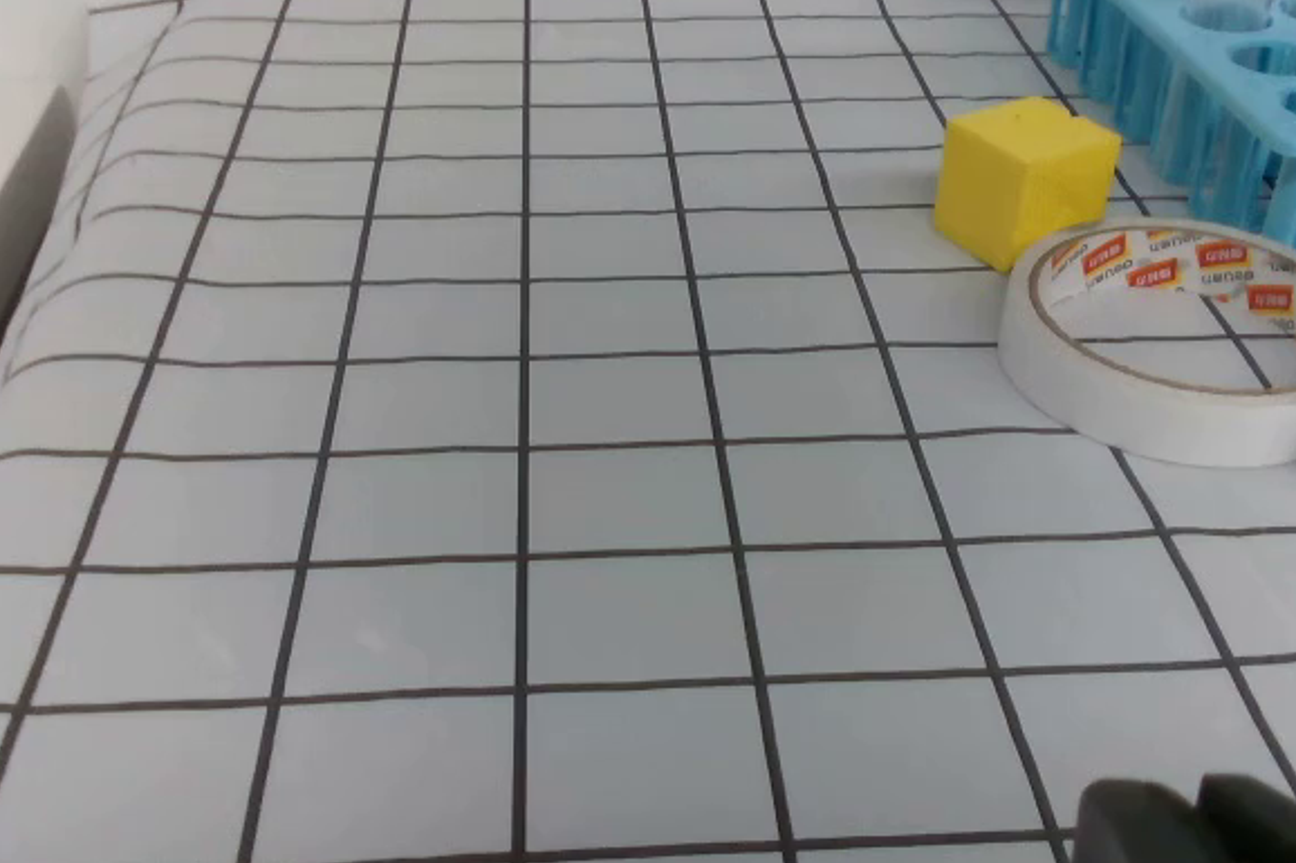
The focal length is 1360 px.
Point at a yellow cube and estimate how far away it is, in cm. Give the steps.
Position in the image: (1028, 169)
Edge pixels: (940, 173), (1107, 196)
Span in the image = sqrt((1107 - 940)**2 + (196 - 173)**2) = 169 px
Physical span ~ 5.0 cm
Distance = focal length * physical span / span in the image = 1360 * 5.0 / 169 = 40.2 cm
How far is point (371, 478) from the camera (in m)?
0.341
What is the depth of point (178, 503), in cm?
33.2
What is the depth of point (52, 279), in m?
0.433
